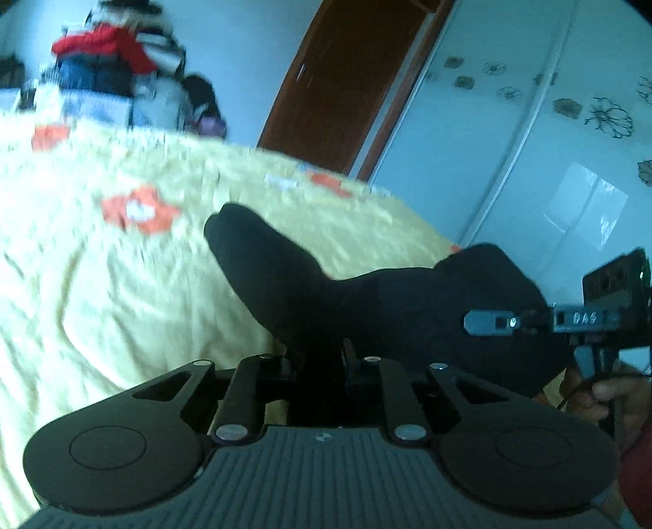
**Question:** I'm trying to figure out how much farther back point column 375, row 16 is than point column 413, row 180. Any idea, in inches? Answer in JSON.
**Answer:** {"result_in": 20.7}

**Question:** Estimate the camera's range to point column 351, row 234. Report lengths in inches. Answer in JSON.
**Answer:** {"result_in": 16.9}

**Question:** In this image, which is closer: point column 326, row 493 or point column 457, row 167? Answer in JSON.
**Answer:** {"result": "point column 326, row 493"}

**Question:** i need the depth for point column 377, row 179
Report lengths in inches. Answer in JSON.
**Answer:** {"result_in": 59.9}

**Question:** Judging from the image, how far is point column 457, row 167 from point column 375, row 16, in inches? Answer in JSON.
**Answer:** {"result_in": 73.7}

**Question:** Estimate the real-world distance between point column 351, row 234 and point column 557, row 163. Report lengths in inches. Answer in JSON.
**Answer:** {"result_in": 29.6}

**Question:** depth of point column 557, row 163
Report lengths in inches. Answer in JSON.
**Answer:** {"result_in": 26.0}

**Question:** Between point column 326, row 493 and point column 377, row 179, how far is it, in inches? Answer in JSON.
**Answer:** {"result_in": 62.9}

